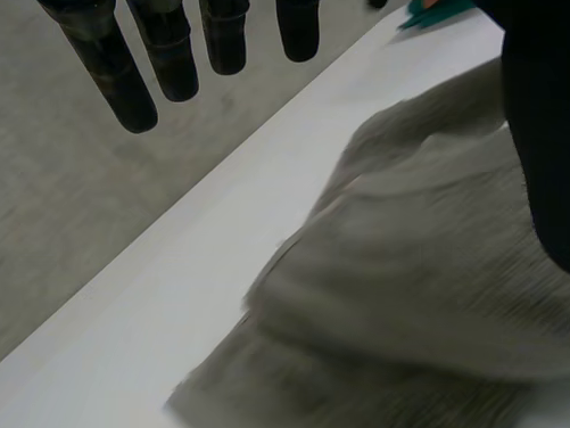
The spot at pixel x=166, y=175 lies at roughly 29.1 in from the camera.
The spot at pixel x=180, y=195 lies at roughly 29.6 in from the camera.
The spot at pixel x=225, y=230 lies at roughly 19.2 in from the camera.
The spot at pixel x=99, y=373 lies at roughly 15.6 in from the camera.
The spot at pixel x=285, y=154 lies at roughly 22.9 in from the camera.
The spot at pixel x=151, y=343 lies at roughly 15.0 in from the camera.
